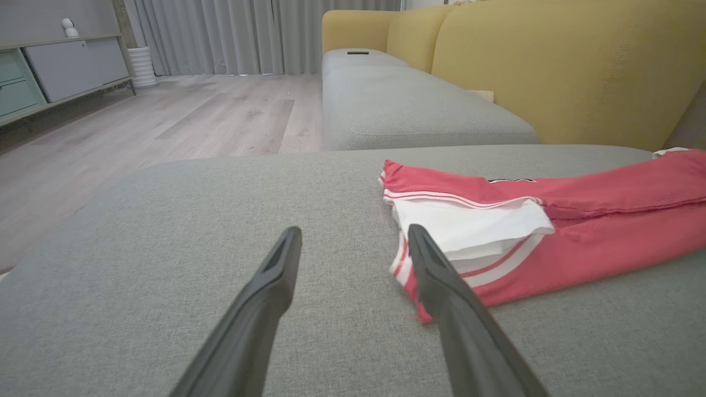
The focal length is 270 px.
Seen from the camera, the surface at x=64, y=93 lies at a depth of 1.68m.
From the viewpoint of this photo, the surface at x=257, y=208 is 0.31m away.
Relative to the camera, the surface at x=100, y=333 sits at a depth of 0.19m.
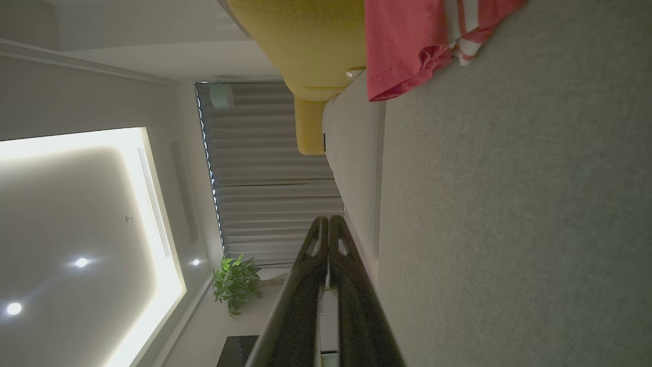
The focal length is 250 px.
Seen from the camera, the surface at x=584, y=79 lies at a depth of 0.10m.
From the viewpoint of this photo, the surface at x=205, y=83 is 3.50m away.
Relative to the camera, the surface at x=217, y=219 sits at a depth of 4.12m.
